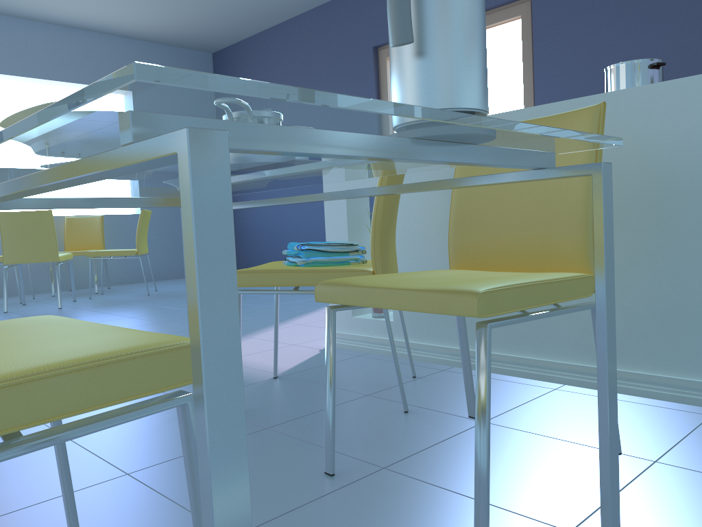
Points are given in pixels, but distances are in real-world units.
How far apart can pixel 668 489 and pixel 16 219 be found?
14.1ft

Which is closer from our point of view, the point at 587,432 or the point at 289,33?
the point at 587,432

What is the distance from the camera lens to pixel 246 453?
0.43 m

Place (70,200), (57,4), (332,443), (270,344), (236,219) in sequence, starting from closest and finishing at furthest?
1. (332,443)
2. (70,200)
3. (270,344)
4. (57,4)
5. (236,219)

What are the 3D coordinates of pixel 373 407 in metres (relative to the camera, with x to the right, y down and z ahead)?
(0.06, 0.38, 1.62)

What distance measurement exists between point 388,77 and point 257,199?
209 centimetres

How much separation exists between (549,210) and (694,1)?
2959 mm

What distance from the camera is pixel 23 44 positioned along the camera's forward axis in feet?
18.1

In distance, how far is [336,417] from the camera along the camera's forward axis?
1.54 meters

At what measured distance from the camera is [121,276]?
6.18 metres

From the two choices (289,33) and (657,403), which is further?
(289,33)

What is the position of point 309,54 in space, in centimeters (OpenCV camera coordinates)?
(-39, -196, 570)

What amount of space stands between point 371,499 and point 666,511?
0.48 meters

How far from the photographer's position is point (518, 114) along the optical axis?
70.5 inches

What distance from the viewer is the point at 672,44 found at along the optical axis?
348 centimetres

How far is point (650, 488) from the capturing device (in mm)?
1061

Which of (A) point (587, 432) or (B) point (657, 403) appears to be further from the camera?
(B) point (657, 403)

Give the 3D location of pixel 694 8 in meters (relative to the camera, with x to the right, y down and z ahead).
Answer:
(1.91, -1.42, 3.39)

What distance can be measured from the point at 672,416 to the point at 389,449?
2.23 feet

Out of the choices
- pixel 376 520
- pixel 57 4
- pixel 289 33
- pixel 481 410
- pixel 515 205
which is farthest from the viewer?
pixel 289 33

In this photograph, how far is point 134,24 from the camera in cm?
580

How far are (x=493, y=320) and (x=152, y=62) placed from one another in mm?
6311

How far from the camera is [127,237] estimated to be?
6.21 metres
